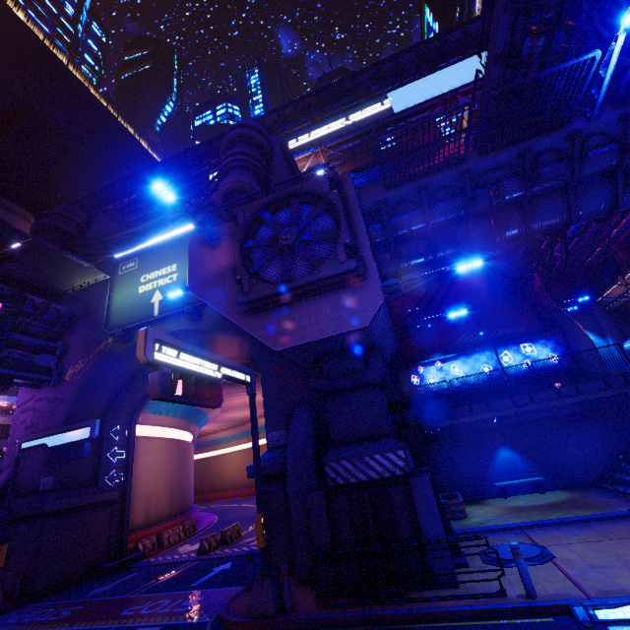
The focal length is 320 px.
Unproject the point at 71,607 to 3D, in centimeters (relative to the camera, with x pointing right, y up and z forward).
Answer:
(-1011, -1215, 1307)

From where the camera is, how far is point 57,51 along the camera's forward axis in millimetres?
71688

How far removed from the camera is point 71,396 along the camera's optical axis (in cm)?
1950

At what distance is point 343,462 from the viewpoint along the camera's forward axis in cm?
1109

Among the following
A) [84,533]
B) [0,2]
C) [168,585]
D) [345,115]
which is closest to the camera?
[168,585]

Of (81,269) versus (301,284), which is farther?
(81,269)

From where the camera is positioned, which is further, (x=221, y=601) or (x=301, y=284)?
(x=221, y=601)

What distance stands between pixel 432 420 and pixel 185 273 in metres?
18.3

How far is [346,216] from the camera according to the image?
34.4 ft

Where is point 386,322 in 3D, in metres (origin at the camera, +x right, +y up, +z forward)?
(2.60, -0.27, 11.46)

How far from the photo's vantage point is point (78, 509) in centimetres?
1802

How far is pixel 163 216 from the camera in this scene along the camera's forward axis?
65.8ft

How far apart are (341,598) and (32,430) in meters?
21.0

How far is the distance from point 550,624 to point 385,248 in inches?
460

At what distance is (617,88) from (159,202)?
5045 centimetres

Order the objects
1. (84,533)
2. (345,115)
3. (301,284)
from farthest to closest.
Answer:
(345,115)
(84,533)
(301,284)

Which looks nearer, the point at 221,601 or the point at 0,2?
the point at 221,601

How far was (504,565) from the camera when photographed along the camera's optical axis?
927cm

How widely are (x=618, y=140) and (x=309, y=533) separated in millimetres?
16964

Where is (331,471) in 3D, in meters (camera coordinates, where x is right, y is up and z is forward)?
(0.57, -5.50, 11.11)

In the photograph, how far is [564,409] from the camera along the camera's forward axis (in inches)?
723

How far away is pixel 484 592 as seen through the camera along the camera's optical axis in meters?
8.05

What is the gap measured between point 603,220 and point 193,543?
2949 cm
